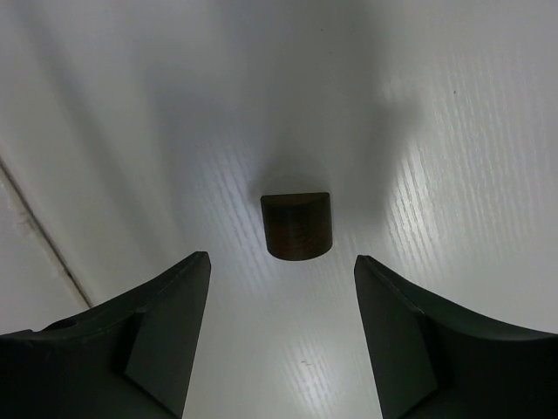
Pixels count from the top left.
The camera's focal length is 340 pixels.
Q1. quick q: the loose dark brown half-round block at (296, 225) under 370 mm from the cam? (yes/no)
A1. Yes.

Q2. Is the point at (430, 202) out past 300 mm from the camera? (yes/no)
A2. No.

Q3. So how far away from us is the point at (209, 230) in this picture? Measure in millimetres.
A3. 190

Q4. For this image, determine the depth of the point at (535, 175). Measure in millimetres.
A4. 155

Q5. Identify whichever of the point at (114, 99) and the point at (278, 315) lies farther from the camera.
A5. point at (278, 315)

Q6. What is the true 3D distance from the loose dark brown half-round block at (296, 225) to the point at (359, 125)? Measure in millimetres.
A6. 56

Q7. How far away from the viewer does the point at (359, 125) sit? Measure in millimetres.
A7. 158

